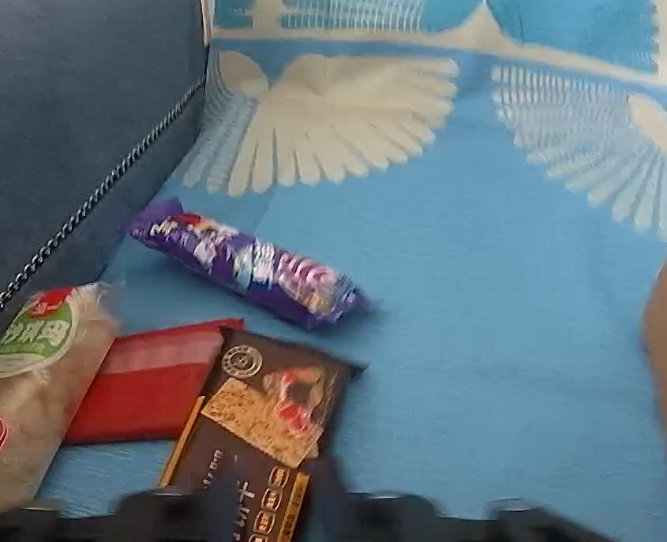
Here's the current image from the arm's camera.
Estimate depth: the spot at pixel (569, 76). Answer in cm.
around 37.9 cm
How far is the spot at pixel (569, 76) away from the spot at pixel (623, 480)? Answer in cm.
around 29.5 cm
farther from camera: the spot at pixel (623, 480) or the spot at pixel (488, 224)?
the spot at pixel (488, 224)
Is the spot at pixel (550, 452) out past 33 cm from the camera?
no
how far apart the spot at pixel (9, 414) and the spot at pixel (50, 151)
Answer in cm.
around 12.1 cm
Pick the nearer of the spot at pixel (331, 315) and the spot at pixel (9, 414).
the spot at pixel (9, 414)
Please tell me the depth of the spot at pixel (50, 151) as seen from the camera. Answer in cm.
around 23.6 cm
